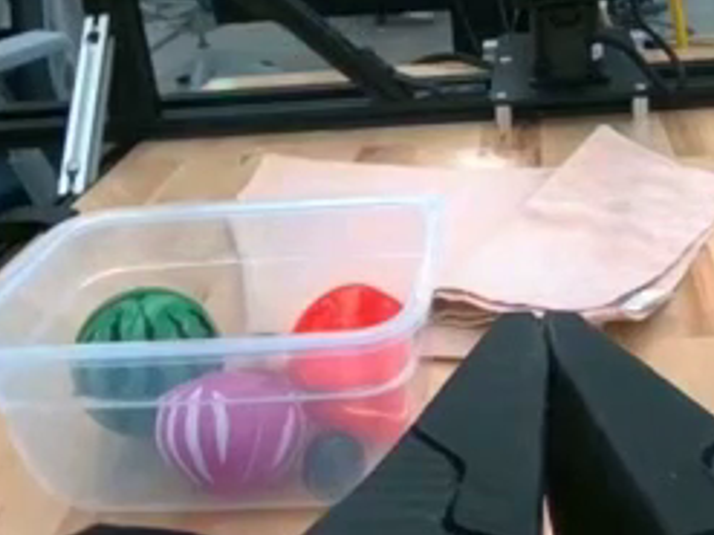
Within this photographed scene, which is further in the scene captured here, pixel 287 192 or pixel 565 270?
pixel 287 192

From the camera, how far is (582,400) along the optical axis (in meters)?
0.083

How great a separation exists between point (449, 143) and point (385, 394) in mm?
411

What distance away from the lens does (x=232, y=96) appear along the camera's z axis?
816 millimetres

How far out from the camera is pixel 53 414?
1.122 feet

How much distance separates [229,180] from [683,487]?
63.6 cm

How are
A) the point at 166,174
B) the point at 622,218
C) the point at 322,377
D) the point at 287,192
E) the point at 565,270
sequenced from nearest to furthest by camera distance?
1. the point at 322,377
2. the point at 565,270
3. the point at 622,218
4. the point at 287,192
5. the point at 166,174

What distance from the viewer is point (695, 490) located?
6.5 centimetres

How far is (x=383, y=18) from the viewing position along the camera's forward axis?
1139 mm

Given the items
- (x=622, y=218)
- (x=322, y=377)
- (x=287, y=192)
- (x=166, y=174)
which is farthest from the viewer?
(x=166, y=174)

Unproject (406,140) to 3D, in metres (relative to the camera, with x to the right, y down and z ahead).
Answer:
(0.039, -0.098, 0.718)

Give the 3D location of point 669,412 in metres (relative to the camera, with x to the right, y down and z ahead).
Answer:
(0.026, 0.012, 0.078)

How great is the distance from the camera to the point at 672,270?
0.476 meters

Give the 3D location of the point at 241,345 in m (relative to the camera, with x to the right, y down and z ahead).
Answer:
(-0.036, 0.024, 0.311)

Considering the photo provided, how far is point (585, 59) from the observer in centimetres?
71.4

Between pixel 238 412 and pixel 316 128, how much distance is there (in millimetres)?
473

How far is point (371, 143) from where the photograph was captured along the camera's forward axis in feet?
2.390

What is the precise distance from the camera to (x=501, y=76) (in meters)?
0.742

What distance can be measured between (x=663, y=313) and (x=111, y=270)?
25.8cm

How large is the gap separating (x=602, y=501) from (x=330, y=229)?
33.6 centimetres

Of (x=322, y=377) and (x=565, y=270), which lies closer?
(x=322, y=377)

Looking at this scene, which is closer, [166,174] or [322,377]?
[322,377]
